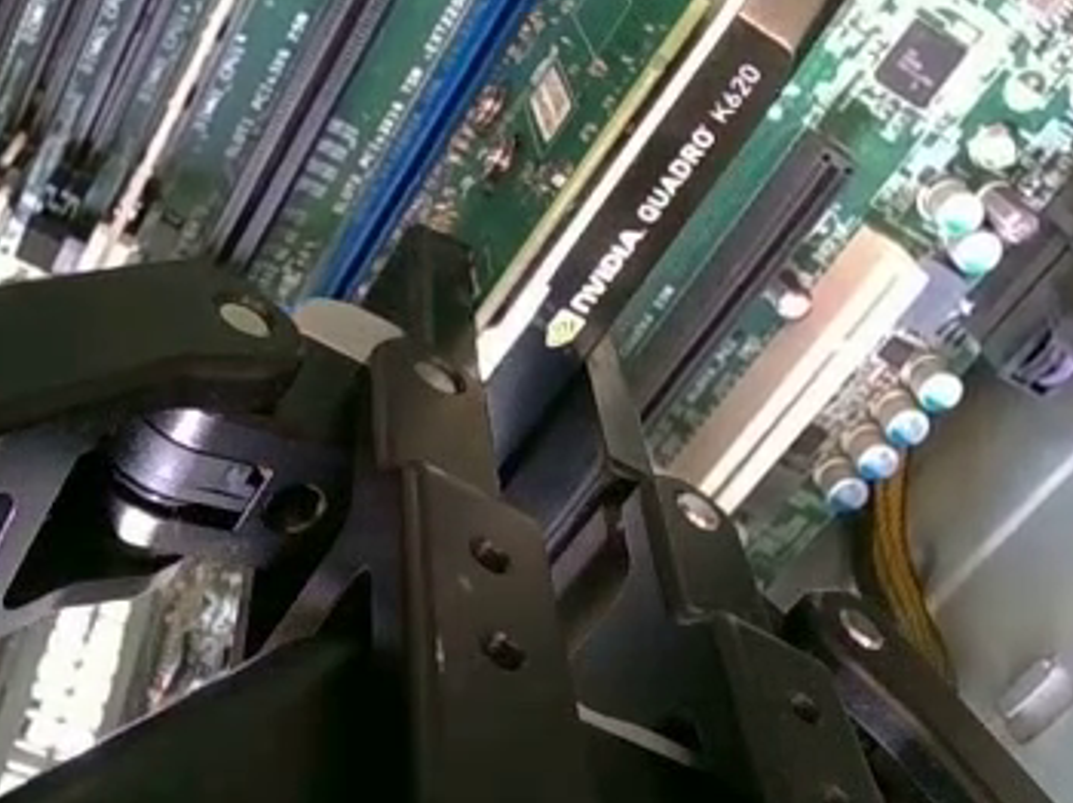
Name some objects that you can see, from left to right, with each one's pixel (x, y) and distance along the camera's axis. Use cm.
1. black PCIe slot: [777, 222], 20.8 cm
2. cylindrical capacitor: [838, 482], 23.6 cm
3. cylindrical capacitor: [866, 445], 23.3 cm
4. cylindrical capacitor: [896, 412], 22.9 cm
5. cylindrical capacitor: [933, 384], 22.5 cm
6. cylindrical capacitor: [948, 206], 20.8 cm
7. cylindrical capacitor: [973, 255], 21.2 cm
8. cylindrical capacitor: [994, 148], 20.8 cm
9. cylindrical capacitor: [1010, 216], 20.8 cm

